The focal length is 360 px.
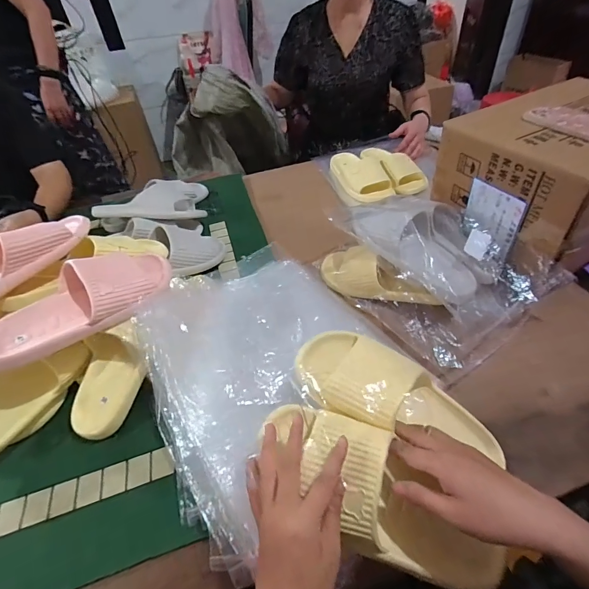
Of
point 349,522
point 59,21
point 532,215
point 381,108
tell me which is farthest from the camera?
point 59,21

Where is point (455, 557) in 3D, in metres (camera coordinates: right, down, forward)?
(0.156, 0.252, 0.344)

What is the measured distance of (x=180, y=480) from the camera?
1.512 feet

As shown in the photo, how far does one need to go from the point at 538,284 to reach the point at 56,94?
5.271 ft

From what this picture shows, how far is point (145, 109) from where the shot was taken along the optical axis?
2122 mm

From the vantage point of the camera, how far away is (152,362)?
0.502m

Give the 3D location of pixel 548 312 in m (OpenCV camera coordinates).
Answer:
(0.428, 0.030, 0.576)

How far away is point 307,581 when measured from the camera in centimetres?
28.3

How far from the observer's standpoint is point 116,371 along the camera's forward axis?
1.791 feet

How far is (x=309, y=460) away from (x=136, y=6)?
2.351 metres

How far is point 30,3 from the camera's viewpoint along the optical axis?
115.6 cm

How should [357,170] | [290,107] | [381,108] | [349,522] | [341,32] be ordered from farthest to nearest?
[290,107] → [381,108] → [341,32] → [357,170] → [349,522]

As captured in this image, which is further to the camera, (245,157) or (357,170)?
(245,157)

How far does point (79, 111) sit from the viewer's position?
1408 mm

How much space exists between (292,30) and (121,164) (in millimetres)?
1007

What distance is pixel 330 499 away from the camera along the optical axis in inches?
12.48

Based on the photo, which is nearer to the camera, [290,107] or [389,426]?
[389,426]

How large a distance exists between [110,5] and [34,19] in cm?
84.8

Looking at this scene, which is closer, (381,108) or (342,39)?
(342,39)

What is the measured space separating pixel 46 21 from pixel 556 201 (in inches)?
63.25

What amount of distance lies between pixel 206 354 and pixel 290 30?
1.065 metres

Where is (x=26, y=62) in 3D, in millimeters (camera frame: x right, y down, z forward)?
(-964, -843, 1311)

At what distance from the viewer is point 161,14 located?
1872 mm
